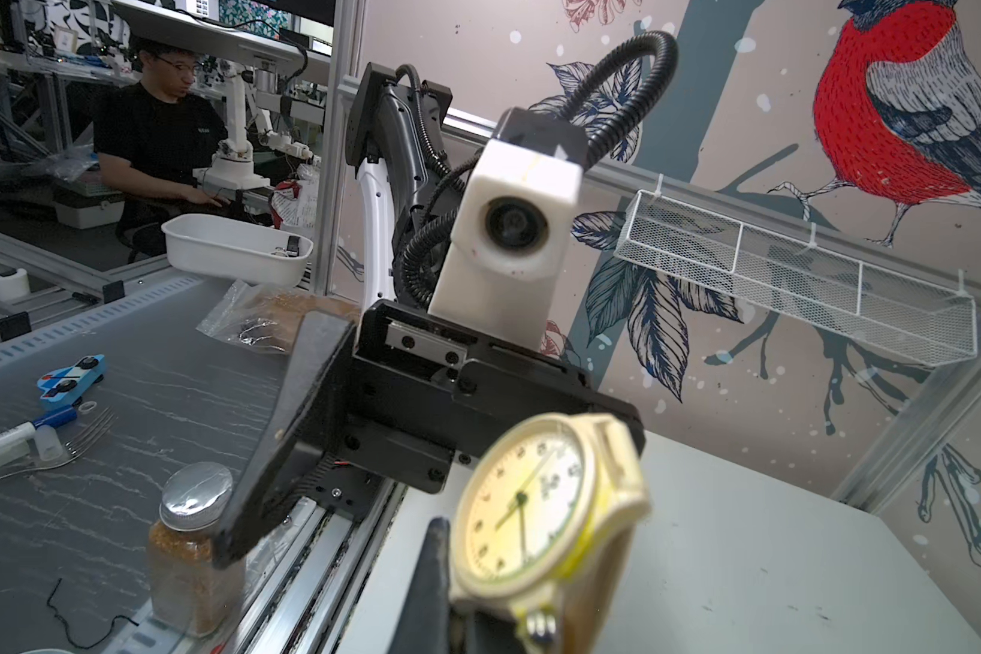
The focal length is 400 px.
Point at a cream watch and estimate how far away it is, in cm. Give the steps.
Pixel: (553, 503)
Endpoints: (462, 497), (624, 563)
Size in pixels = √((624 - 462)² + (563 - 497)²) = 175 px
True size ≈ 3.0 cm
Distance from the camera = focal length × true size / size in pixels = 400 × 3.0 / 175 = 6.9 cm
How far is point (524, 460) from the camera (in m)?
0.077
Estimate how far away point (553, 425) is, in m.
0.077
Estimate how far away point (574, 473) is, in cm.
6.7
